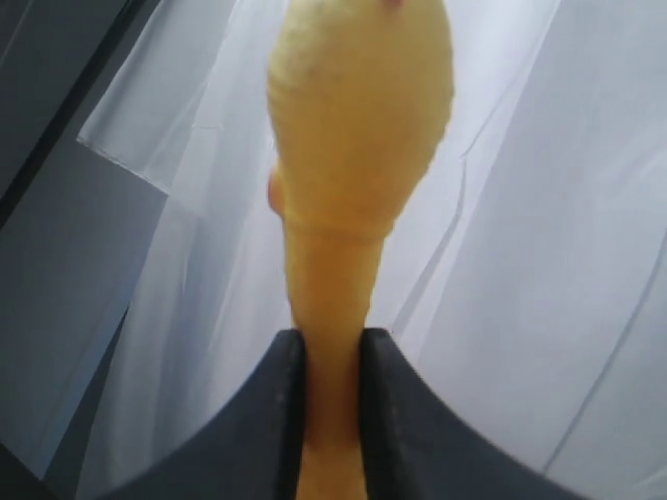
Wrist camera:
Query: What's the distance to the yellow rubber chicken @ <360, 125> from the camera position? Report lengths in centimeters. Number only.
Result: 8.5
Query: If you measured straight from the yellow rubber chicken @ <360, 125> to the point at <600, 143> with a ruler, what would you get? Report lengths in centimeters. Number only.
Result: 45.3
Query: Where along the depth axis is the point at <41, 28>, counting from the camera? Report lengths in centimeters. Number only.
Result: 107.0
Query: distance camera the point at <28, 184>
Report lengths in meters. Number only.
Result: 0.666
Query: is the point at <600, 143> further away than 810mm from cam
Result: No
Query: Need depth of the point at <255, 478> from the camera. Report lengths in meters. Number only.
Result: 0.063
